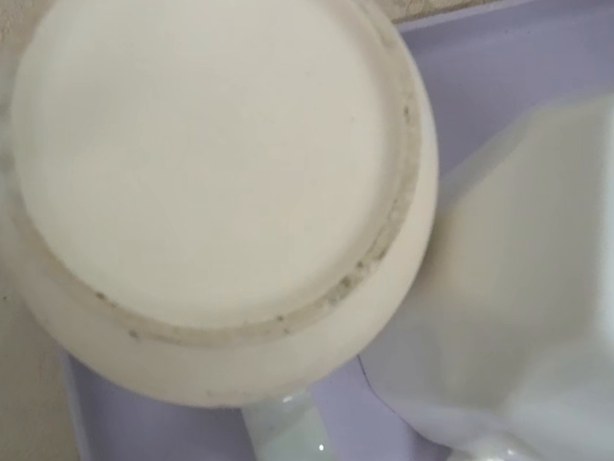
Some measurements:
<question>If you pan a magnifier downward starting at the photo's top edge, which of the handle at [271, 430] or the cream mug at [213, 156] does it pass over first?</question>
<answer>The cream mug.</answer>
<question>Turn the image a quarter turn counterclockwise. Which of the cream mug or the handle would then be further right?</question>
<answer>The handle.</answer>
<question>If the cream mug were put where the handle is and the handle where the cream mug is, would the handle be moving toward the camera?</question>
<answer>Yes.</answer>
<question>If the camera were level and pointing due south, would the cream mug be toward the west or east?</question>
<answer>East.</answer>
